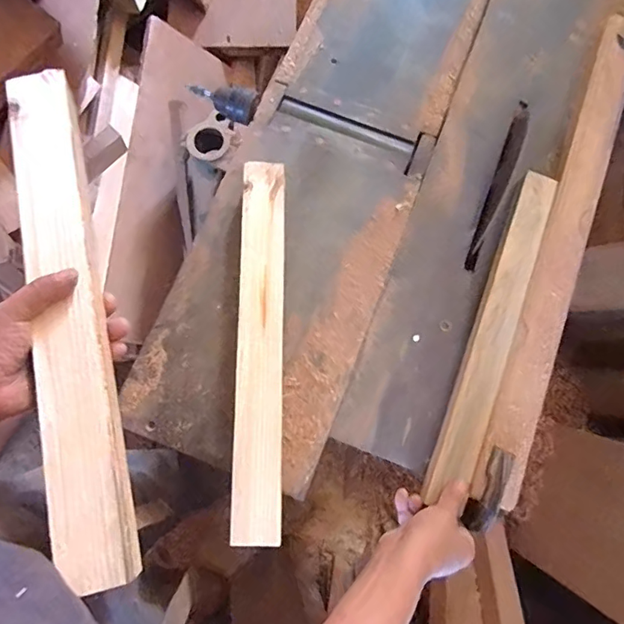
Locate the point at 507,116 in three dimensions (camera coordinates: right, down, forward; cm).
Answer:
(28.7, -28.7, 70.7)

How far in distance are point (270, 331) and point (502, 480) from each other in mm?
318

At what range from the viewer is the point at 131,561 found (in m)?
0.382

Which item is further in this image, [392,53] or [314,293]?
[392,53]

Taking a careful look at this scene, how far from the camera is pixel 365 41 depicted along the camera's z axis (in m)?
0.745

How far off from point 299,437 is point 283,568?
0.749 m

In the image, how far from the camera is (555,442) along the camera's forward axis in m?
1.110

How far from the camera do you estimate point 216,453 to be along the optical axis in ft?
1.945

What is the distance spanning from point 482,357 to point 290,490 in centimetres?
28.5

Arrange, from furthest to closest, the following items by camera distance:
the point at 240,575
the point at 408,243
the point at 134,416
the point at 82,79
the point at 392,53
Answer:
the point at 240,575
the point at 82,79
the point at 392,53
the point at 408,243
the point at 134,416

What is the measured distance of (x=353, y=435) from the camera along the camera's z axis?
609 millimetres

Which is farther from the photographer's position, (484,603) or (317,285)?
(484,603)

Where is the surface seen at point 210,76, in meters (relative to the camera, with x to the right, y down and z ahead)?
(-0.250, -0.578, 1.184)

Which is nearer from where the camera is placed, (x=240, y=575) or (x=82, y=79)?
(x=82, y=79)

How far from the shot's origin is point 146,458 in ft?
2.672

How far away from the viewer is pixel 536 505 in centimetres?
108.0

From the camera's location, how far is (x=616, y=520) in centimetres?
94.2

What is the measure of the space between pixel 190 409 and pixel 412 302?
319 mm

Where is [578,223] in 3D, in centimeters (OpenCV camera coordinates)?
(34.7, -11.6, 63.1)

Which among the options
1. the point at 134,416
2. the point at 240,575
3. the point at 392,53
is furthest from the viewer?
the point at 240,575

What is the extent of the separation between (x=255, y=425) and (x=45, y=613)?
0.268 meters

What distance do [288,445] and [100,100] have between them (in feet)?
2.464

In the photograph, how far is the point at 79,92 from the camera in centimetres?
86.6
